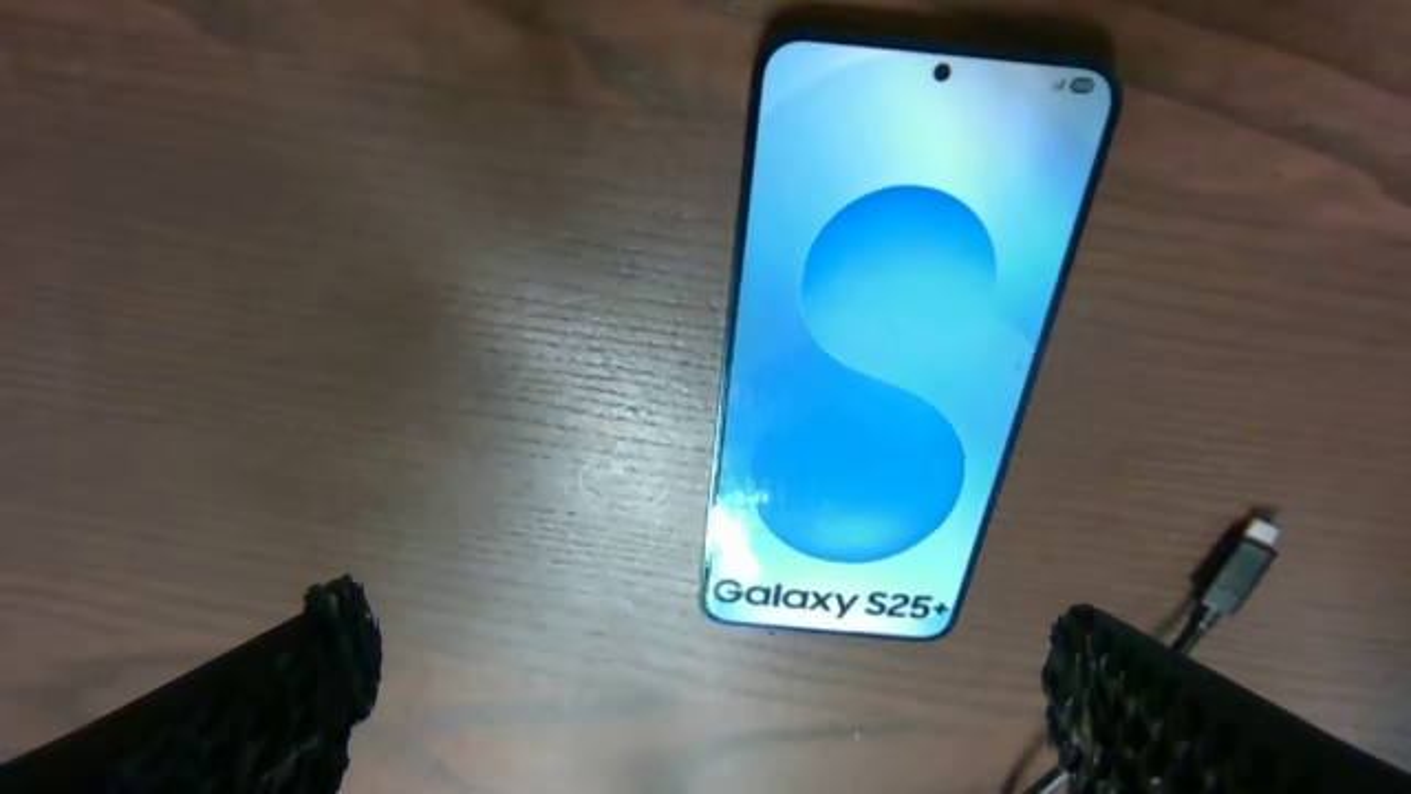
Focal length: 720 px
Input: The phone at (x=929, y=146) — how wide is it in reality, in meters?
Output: approx. 0.07 m
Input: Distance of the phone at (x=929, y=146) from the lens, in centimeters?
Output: approx. 15 cm
